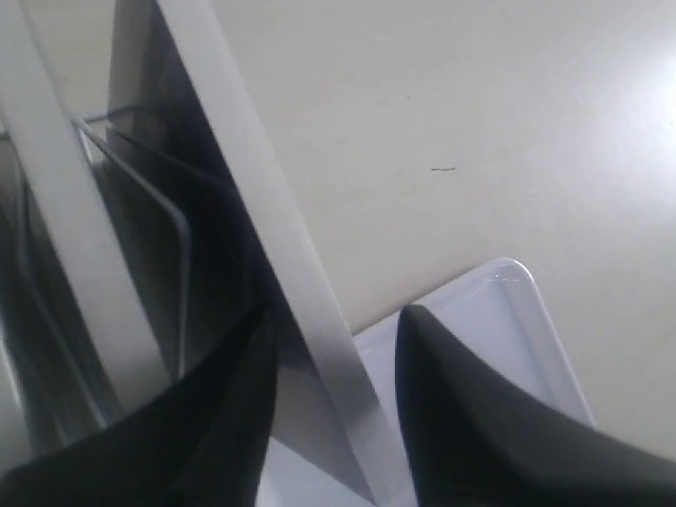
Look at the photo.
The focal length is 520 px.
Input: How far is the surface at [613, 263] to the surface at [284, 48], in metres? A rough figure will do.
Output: About 0.33 metres.
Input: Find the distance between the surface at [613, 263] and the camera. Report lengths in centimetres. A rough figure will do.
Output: About 46 centimetres.
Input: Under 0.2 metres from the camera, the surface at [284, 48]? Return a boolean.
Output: False
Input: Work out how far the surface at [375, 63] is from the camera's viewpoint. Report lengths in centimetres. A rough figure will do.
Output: About 39 centimetres.
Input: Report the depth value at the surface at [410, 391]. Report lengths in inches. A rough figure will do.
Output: About 4 inches.
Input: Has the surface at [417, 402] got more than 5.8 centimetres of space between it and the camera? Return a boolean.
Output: True
